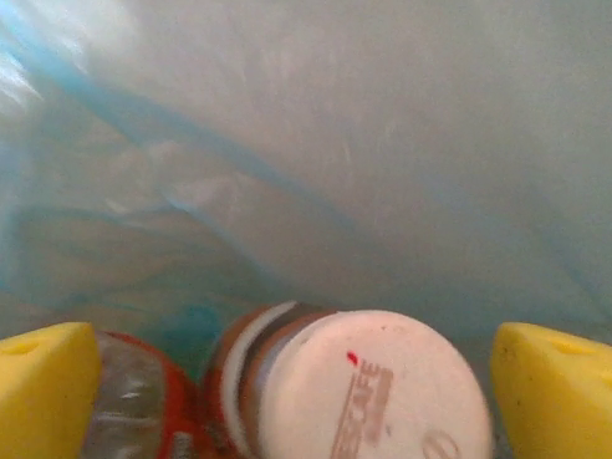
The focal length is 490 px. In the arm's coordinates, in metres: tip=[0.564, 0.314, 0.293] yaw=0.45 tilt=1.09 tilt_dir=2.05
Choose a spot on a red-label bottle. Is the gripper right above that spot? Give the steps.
Red-label bottle: at (138, 402)
Spot straight below the gripper: (295, 350)
Offset right in the image ~ -0.051 m
Offset up in the image ~ 0.004 m
Image right, in the arm's axes = (cos(yaw), sin(yaw)) = (cos(0.45), sin(0.45)) = (0.900, 0.435)
Image up, in the arm's axes = (-sin(yaw), cos(yaw)) = (-0.435, 0.900)
Move = offset right * image right + offset up * image up = -0.051 * (0.900, 0.435) + 0.004 * (-0.435, 0.900) = (-0.048, -0.019) m
Target = tip + move = (0.564, 0.314) + (-0.048, -0.019) = (0.516, 0.295) m
Length of the move = sqrt((-0.048)**2 + (-0.019)**2) = 0.052 m
Lined up (within 0.02 m)? 0.052 >= 0.02, so no
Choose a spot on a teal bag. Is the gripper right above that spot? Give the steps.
Teal bag: at (393, 115)
Spot straight below the gripper: (295, 350)
Offset right in the image ~ 0.027 m
Offset up in the image ~ 0.065 m
Image right, in the arm's axes = (cos(yaw), sin(yaw)) = (cos(0.45), sin(0.45)) = (0.900, 0.435)
Image up, in the arm's axes = (-sin(yaw), cos(yaw)) = (-0.435, 0.900)
Move = offset right * image right + offset up * image up = 0.027 * (0.900, 0.435) + 0.065 * (-0.435, 0.900) = (-0.004, 0.070) m
Target = tip + move = (0.564, 0.314) + (-0.004, 0.070) = (0.560, 0.384) m
Length of the move = sqrt((-0.004)**2 + 0.070**2) = 0.070 m
Lined up (within 0.02 m)? 0.070 >= 0.02, so no
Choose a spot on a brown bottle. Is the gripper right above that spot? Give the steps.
Brown bottle: at (356, 389)
Spot straight below the gripper: (295, 350)
Offset right in the image ~ 0.009 m
Offset up in the image ~ -0.011 m
Image right, in the arm's axes = (cos(yaw), sin(yaw)) = (cos(0.45), sin(0.45)) = (0.900, 0.435)
Image up, in the arm's axes = (-sin(yaw), cos(yaw)) = (-0.435, 0.900)
Move = offset right * image right + offset up * image up = 0.009 * (0.900, 0.435) + (-0.011) * (-0.435, 0.900) = (0.013, -0.006) m
Target = tip + move = (0.564, 0.314) + (0.013, -0.006) = (0.577, 0.308) m
Length of the move = sqrt(0.013**2 + (-0.006)**2) = 0.014 m
Lined up (within 0.02 m)? 0.014 < 0.02, so yes
